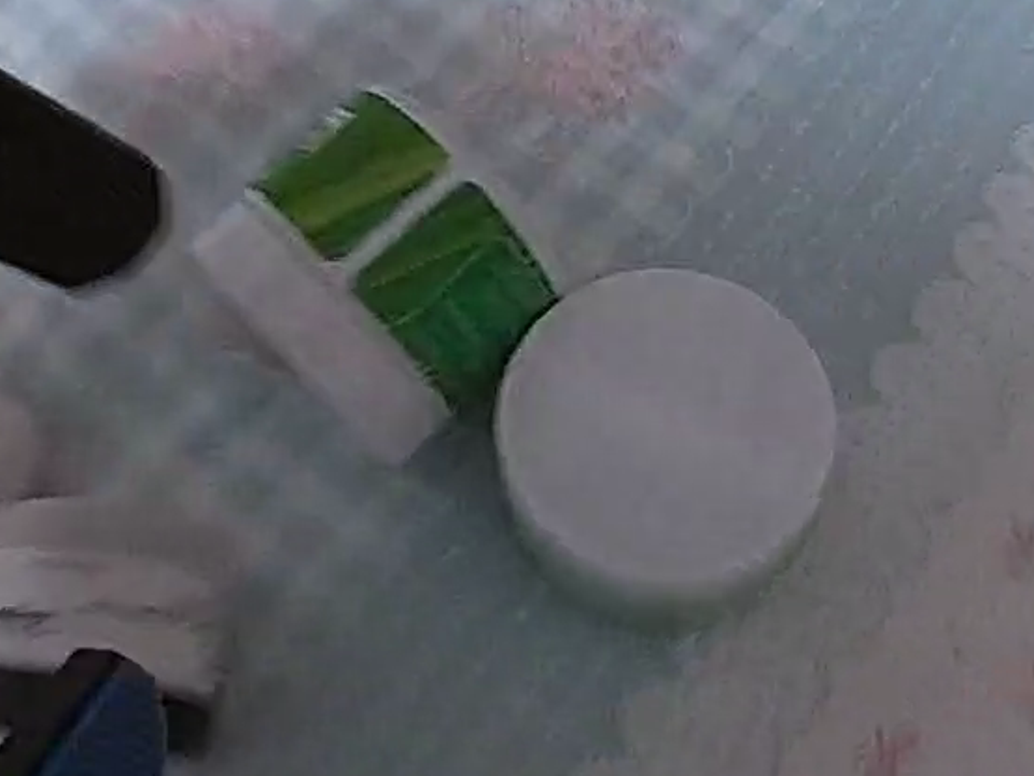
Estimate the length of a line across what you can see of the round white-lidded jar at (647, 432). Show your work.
True span ≈ 6.7 cm
Opposite edges: (513, 351), (809, 529)
Apparent span = √((809 − 513)² + (529 − 351)²) = 345 px
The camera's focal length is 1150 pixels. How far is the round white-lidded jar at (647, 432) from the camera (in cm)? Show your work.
Depth = focal length × true span ÷ apparent span = 1150 × 6.7 ÷ 345 = 22.3 cm
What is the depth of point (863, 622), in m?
0.243
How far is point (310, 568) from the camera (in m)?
0.242
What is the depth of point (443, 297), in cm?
21.8
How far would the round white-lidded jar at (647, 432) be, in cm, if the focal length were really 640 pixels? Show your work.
Depth = focal length × true span ÷ apparent span = 640 × 6.7 ÷ 345 = 12.4 cm
